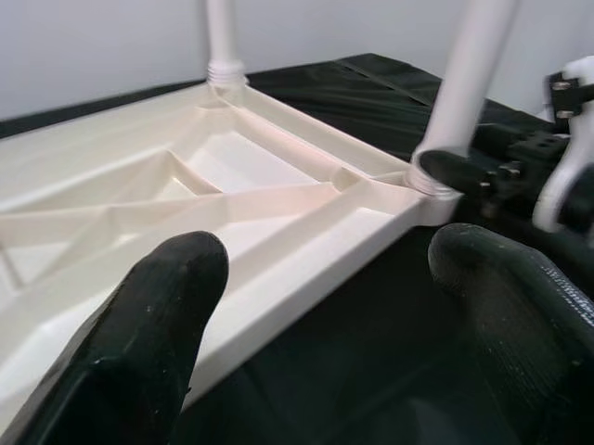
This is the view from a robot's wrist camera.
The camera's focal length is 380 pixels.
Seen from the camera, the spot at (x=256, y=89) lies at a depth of 50.5 cm.
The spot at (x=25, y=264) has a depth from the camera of 22.1 cm.
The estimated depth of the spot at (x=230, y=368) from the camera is 20.0 cm.
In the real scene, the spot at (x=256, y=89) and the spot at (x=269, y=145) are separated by 18.8 cm, point to point.
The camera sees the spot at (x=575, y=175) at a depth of 21.4 cm.
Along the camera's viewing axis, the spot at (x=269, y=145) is 35.3 cm out.
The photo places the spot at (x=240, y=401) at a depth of 18.3 cm.
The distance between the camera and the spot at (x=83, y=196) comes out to 28.2 cm.
